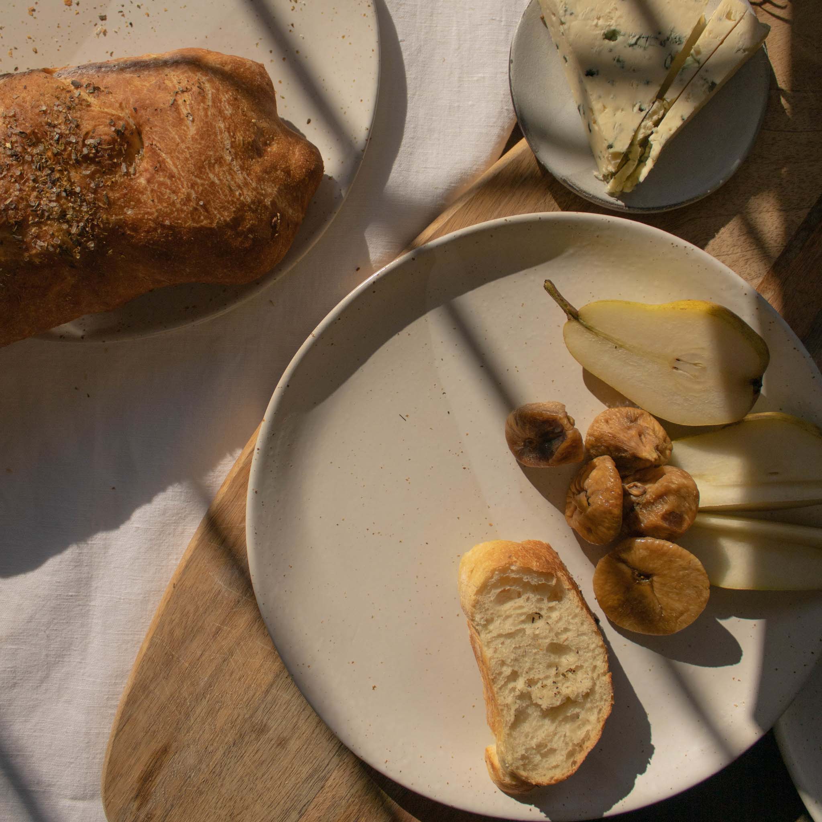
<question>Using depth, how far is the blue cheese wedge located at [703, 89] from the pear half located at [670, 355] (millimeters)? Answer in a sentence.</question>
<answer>The blue cheese wedge located at [703, 89] and the pear half located at [670, 355] are 119 mm apart.</answer>
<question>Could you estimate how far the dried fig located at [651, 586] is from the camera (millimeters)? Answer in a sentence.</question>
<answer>The dried fig located at [651, 586] has a depth from the camera of 326 mm.</answer>
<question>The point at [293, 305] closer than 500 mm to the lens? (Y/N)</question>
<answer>Y</answer>
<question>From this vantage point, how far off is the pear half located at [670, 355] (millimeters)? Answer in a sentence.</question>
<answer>The pear half located at [670, 355] appears at a camera distance of 324 mm.</answer>
